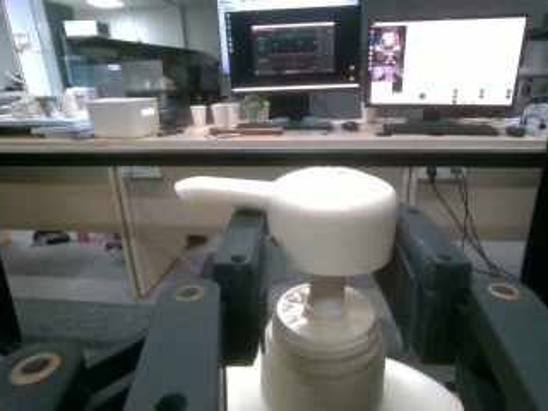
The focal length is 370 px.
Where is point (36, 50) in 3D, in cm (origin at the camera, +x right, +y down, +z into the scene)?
(-291.0, -190.9, 469.4)

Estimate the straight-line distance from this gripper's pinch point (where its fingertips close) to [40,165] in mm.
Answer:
1136

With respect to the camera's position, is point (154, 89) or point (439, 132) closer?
point (439, 132)

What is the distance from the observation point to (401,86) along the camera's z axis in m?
1.552

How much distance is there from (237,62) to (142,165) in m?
0.895

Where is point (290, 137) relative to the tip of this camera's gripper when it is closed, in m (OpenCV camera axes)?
(0.050, -0.268, 1.326)

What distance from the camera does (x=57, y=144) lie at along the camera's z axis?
59.69 inches

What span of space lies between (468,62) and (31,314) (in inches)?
84.61

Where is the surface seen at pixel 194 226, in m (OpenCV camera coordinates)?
(-0.344, 0.093, 1.642)

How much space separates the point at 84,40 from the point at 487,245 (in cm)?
507.7

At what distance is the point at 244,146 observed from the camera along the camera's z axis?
100.9cm

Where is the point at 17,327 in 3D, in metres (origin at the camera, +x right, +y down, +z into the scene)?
(-0.866, 0.415, 1.296)

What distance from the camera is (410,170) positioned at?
4.555 ft

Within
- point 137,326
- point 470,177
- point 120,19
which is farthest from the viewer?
point 120,19

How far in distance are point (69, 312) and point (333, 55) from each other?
1.638 metres

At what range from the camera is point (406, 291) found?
8.3cm

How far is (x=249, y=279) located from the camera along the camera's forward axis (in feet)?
0.245

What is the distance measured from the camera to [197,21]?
15.398 feet

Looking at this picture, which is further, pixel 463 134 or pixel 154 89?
pixel 154 89

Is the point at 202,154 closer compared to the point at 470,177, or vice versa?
the point at 202,154

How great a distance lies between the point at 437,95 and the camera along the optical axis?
60.13 inches

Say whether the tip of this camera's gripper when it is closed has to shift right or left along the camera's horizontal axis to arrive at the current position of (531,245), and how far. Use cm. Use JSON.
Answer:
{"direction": "right", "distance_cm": 75.4}

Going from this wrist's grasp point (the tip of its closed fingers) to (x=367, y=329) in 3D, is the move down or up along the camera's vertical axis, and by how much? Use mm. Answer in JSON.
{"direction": "down", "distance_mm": 24}

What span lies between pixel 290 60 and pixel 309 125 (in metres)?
0.311

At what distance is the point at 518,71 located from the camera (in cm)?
142.4

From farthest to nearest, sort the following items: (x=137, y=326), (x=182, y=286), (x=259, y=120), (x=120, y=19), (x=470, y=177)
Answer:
(x=120, y=19) > (x=259, y=120) > (x=137, y=326) > (x=470, y=177) > (x=182, y=286)

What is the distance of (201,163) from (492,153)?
2.434 ft
